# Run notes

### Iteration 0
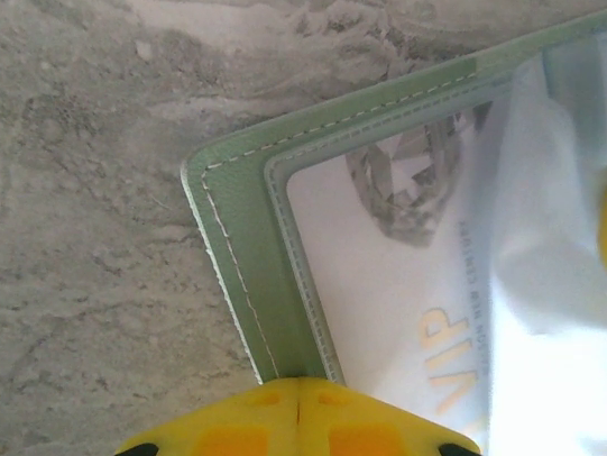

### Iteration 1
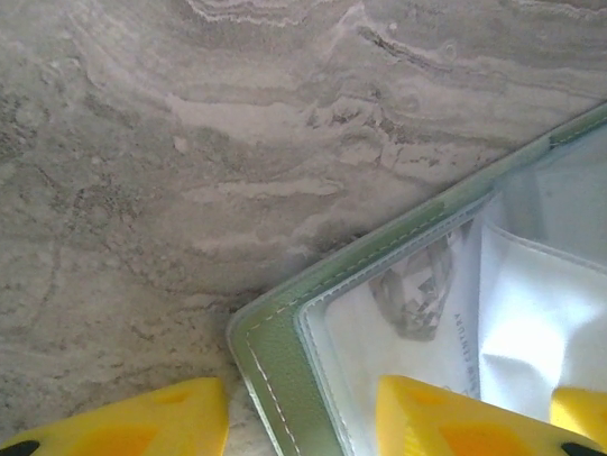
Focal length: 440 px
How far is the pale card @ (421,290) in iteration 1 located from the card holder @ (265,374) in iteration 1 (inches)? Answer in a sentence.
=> The distance of the pale card @ (421,290) in iteration 1 from the card holder @ (265,374) in iteration 1 is about 1.6 in.

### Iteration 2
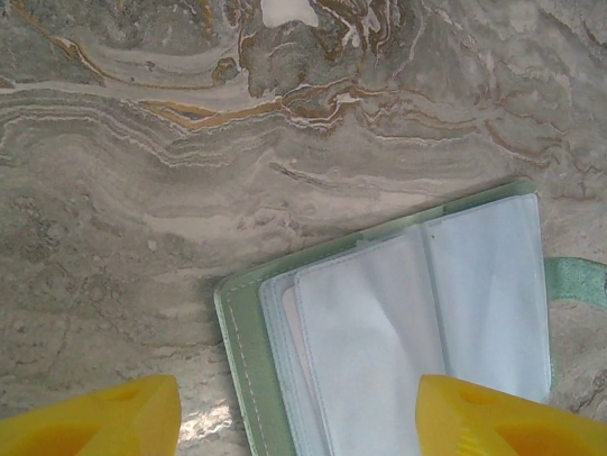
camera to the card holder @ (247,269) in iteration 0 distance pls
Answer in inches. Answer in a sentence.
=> The z-distance from the camera to the card holder @ (247,269) in iteration 0 is 3.1 in.
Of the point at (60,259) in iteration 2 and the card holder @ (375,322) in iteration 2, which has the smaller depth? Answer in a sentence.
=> Of the point at (60,259) in iteration 2 and the card holder @ (375,322) in iteration 2, the shallower in depth is the point at (60,259) in iteration 2.
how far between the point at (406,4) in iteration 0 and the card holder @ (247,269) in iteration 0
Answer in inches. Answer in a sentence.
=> The 3D distance between the point at (406,4) in iteration 0 and the card holder @ (247,269) in iteration 0 comes to 2.3 in.
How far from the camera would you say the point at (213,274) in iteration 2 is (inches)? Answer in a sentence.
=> The image puts the point at (213,274) in iteration 2 at a depth of 5.2 in.
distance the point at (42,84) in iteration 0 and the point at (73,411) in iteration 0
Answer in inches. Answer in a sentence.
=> Measured point to point, the point at (42,84) in iteration 0 and the point at (73,411) in iteration 0 are 2.2 in apart.
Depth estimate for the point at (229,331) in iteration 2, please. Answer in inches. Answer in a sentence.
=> The z-distance from the camera to the point at (229,331) in iteration 2 is 5.2 in.
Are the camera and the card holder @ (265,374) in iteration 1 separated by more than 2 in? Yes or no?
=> Yes.
